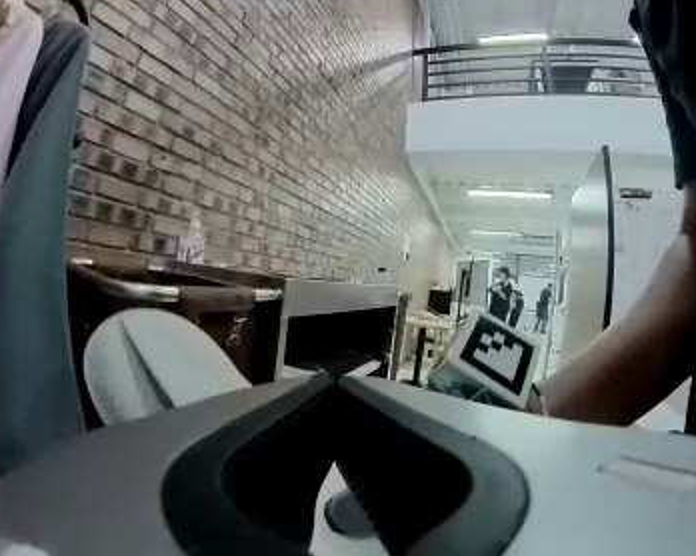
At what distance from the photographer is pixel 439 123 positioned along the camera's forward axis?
114.57 inches

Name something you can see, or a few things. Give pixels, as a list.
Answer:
- slipper (157, 367)

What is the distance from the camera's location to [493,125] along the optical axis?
2.69 metres

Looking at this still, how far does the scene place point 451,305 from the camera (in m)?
5.21

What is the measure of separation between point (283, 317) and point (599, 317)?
4.753ft

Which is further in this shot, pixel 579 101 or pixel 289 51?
pixel 579 101

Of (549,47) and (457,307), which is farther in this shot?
(457,307)

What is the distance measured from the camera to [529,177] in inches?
132.14

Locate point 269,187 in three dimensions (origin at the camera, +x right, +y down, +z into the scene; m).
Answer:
(-0.331, -0.377, 1.192)

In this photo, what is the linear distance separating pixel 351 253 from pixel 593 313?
1485 millimetres

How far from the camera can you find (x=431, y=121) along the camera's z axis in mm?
2941

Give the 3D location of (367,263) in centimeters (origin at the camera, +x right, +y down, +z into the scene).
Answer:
(15.2, -11.7, 240.0)

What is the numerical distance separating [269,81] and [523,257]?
5.60m

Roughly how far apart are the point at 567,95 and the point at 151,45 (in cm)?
353.5

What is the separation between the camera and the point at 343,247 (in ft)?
6.37

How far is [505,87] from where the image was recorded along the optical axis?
288.6 cm

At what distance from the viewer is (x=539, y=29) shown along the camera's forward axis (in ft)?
11.16

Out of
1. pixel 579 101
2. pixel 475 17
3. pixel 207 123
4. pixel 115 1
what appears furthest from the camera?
pixel 475 17
